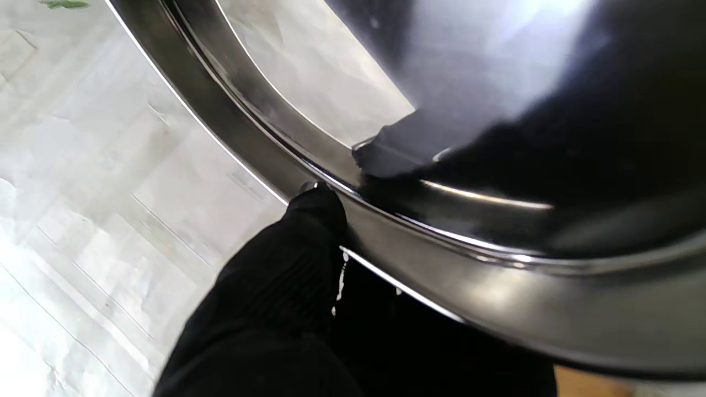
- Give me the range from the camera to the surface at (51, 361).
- The estimated depth of the surface at (51, 361) from the camera is 55.0 cm.
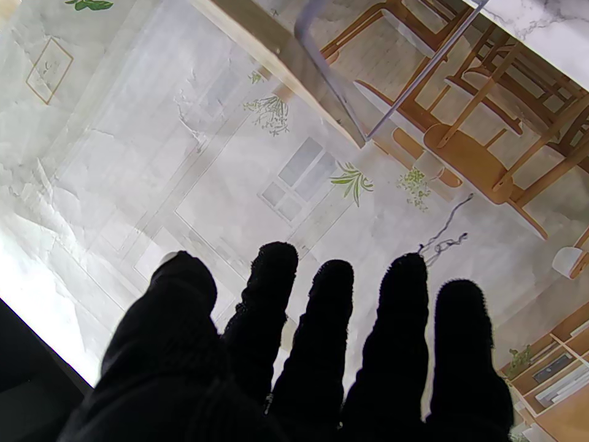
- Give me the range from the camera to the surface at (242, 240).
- The estimated depth of the surface at (242, 240) from the camera is 67.2 cm.
